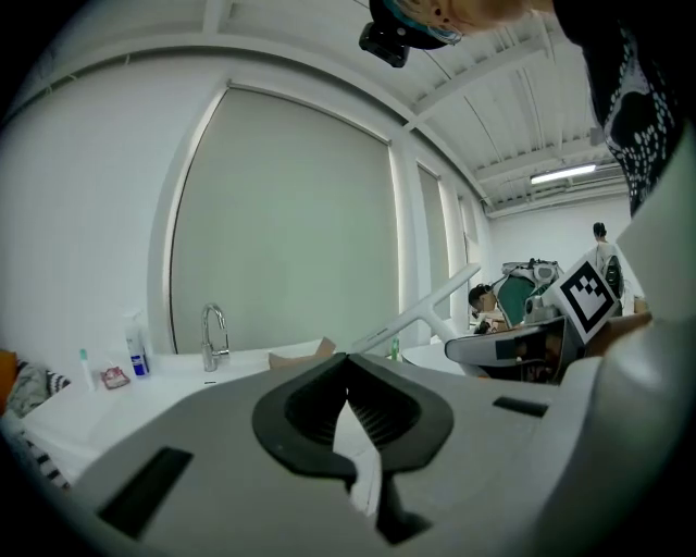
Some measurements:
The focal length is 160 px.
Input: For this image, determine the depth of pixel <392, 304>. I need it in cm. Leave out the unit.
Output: 131.6
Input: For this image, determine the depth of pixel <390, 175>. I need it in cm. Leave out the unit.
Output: 144.9
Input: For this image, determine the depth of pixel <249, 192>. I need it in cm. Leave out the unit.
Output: 77.5
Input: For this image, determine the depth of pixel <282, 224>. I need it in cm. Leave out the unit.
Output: 87.5
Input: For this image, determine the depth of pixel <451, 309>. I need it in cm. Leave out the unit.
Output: 194.8
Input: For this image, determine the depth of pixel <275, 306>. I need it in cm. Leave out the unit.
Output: 83.4
